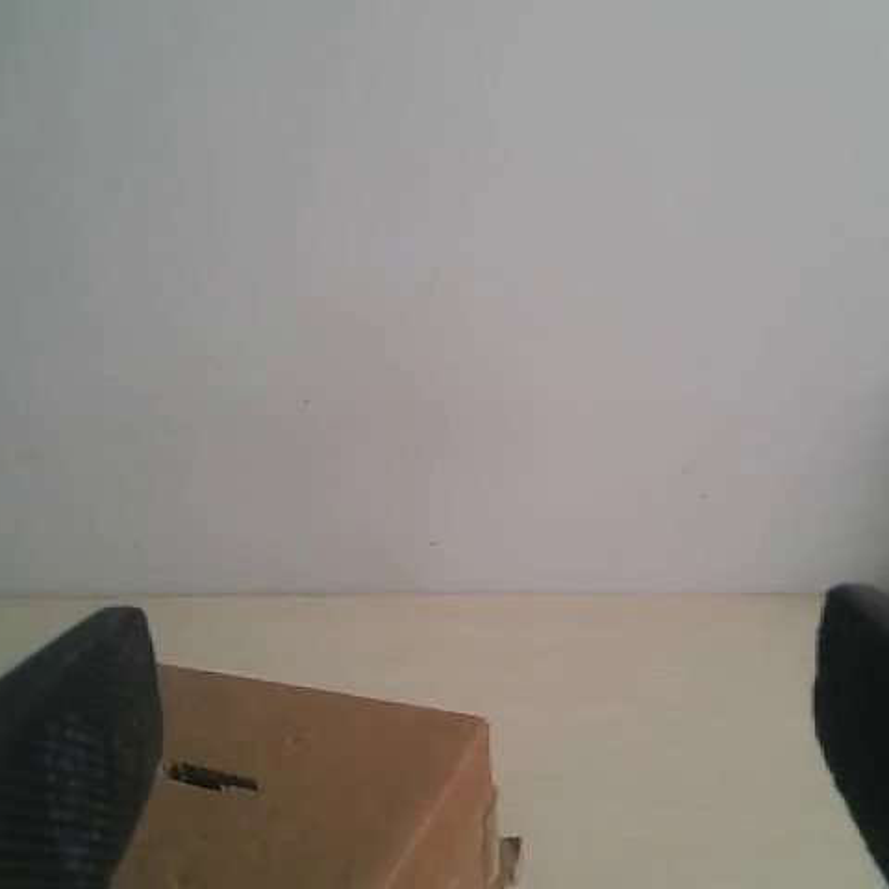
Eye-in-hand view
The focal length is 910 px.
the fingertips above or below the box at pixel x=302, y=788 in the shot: above
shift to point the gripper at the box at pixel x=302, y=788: left: 6.2 centimeters, then down: 17.8 centimeters
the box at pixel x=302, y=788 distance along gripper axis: 17.1 centimeters
